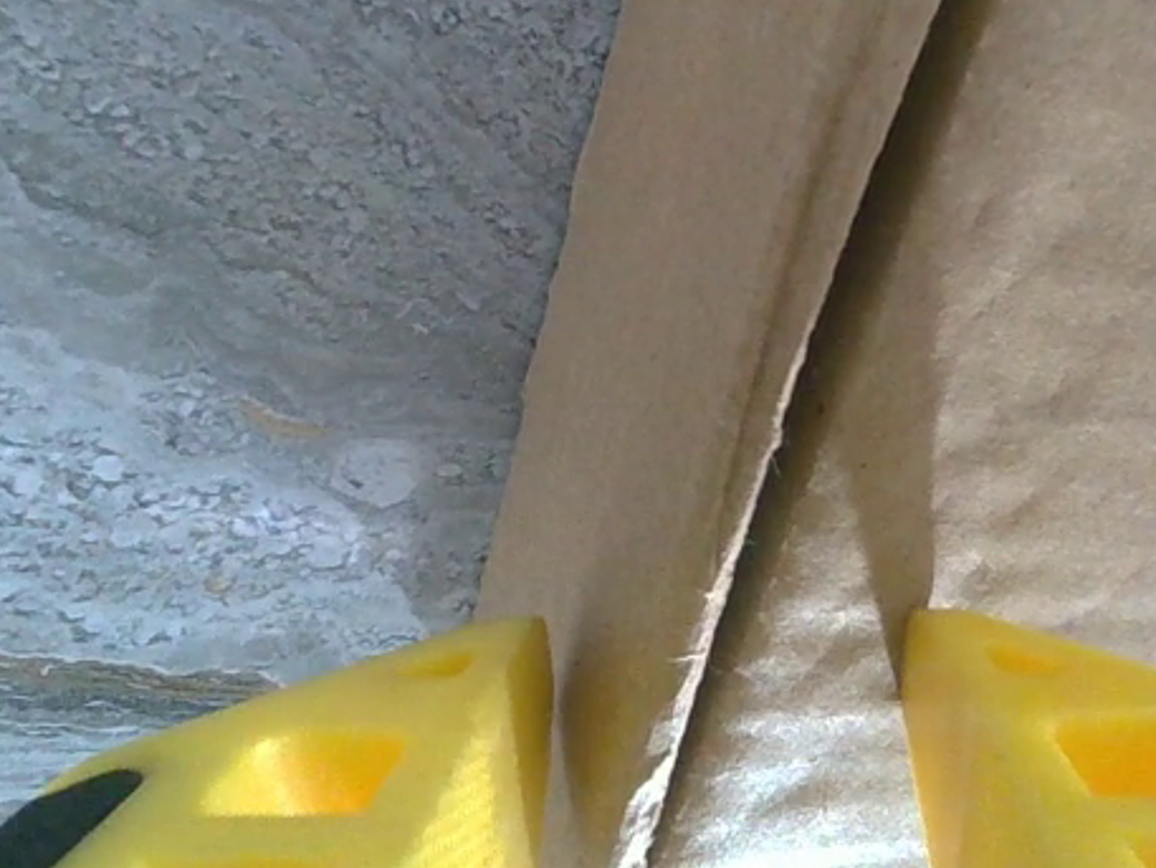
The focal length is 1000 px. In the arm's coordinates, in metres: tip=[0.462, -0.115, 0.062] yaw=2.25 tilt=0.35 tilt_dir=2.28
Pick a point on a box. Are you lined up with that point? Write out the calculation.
Box: pixel (1137, 373)
Spot straight below the gripper: (721, 666)
Error right in the picture ≈ 0.045 m
Error up in the picture ≈ 0.022 m
Picture right, in the arm's axes = (cos(yaw), sin(yaw)) = (cos(2.25), sin(2.25)) = (-0.628, 0.778)
Picture up, in the arm's axes = (-sin(yaw), cos(yaw)) = (-0.778, -0.628)
Move = error right × picture right + error up × picture up = 0.045 × (-0.628, 0.778) + 0.022 × (-0.778, -0.628) = (-0.045, 0.021) m
Target = tip + move = (0.462, -0.115) + (-0.045, 0.021) = (0.417, -0.094) m
Distance to move = √((-0.045)² + 0.021²) = 0.050 m
Lined up (within 0.02 m)? 0.050 ≥ 0.02, so no
